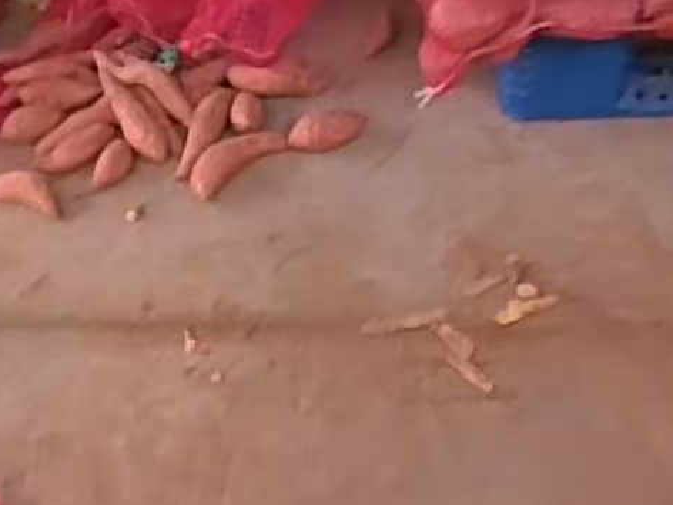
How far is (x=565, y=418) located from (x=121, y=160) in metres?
0.645

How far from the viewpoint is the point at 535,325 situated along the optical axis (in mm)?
1148

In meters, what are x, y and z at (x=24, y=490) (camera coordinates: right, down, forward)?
(-0.307, 0.234, 1.037)

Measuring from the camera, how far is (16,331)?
119.2cm

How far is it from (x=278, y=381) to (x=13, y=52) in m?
0.787

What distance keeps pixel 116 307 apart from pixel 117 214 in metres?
0.158

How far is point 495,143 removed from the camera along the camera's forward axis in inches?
53.39

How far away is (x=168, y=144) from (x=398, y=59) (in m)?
0.363

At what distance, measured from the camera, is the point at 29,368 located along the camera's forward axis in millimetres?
1154

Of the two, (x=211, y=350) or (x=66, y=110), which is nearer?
(x=211, y=350)

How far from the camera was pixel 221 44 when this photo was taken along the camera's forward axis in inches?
56.57

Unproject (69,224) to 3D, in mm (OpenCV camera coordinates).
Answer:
(-334, -34, 1304)

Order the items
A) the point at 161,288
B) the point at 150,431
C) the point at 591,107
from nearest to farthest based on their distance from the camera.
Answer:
1. the point at 150,431
2. the point at 161,288
3. the point at 591,107

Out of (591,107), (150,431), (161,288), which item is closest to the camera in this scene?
(150,431)

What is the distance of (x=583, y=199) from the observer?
4.161 ft

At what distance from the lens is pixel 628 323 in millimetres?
1140

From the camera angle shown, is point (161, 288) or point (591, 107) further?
point (591, 107)

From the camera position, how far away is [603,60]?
4.433ft

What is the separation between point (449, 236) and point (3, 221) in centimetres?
55.4

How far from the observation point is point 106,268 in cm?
124.7

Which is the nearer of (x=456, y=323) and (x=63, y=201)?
(x=456, y=323)

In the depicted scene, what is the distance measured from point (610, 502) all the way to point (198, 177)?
632 mm

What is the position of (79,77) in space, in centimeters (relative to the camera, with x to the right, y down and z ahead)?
(-35.8, -24.3, 144.9)
